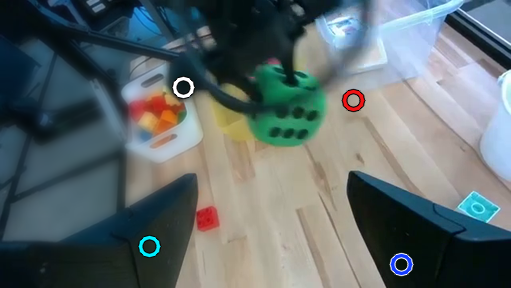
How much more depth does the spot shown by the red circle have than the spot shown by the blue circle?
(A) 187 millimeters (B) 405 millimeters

(B)

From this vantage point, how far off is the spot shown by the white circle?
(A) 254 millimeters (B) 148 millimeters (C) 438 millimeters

(A)

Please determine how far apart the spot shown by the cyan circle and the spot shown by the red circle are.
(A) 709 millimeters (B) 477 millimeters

(B)

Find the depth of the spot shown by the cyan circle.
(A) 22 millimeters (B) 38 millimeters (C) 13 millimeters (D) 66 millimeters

(D)

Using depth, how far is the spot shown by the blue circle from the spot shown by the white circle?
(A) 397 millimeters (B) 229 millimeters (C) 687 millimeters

(B)

